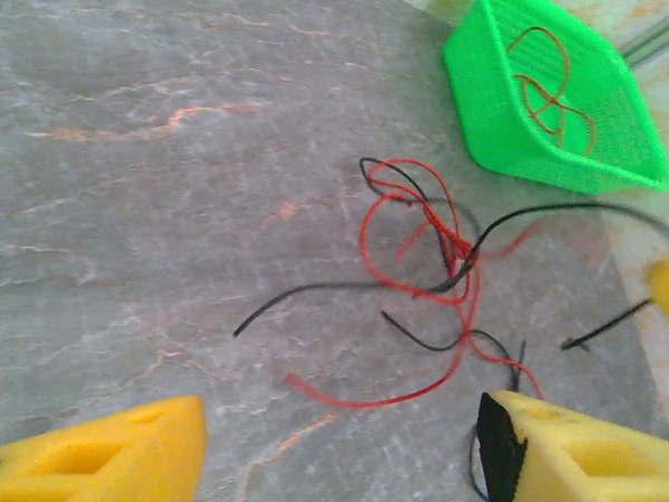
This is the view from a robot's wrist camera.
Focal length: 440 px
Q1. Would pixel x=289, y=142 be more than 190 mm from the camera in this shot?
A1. yep

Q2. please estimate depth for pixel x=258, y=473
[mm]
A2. 290 mm

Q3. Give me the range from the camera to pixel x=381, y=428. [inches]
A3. 13.8 in

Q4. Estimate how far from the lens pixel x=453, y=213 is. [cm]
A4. 49.1 cm

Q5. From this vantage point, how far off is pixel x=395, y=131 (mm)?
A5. 485 mm

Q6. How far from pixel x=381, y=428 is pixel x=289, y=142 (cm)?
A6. 25.7 cm

